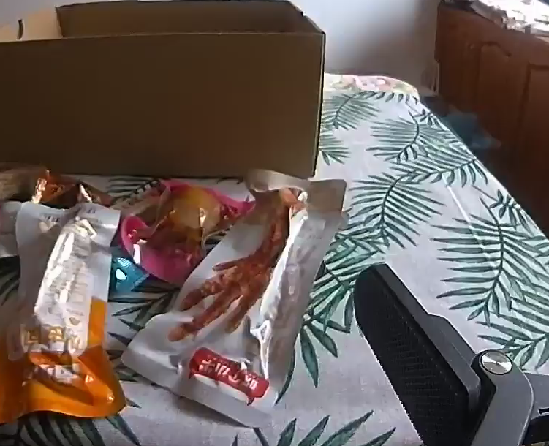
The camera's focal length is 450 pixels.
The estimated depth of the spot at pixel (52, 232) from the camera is 24.9 cm.
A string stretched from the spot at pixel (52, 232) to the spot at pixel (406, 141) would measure 36.1 cm.
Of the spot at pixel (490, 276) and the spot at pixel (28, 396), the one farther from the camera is the spot at pixel (490, 276).
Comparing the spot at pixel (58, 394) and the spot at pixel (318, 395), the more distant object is the spot at pixel (318, 395).
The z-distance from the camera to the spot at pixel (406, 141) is 46.4 cm.
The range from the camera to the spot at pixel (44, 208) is 28.3 cm.
